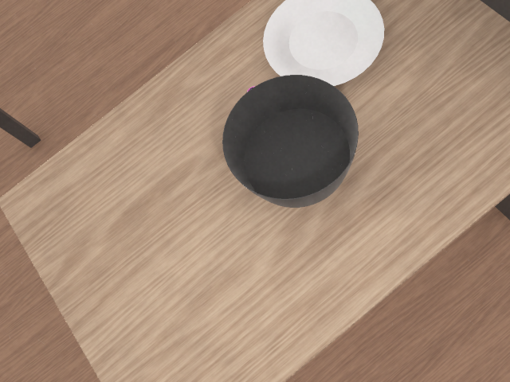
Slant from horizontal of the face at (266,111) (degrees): 78°
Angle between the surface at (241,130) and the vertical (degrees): 11°
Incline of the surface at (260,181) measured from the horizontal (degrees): 0°
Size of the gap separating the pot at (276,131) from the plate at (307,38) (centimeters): 3.6 centimeters
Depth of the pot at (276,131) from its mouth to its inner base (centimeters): 10.3 centimeters
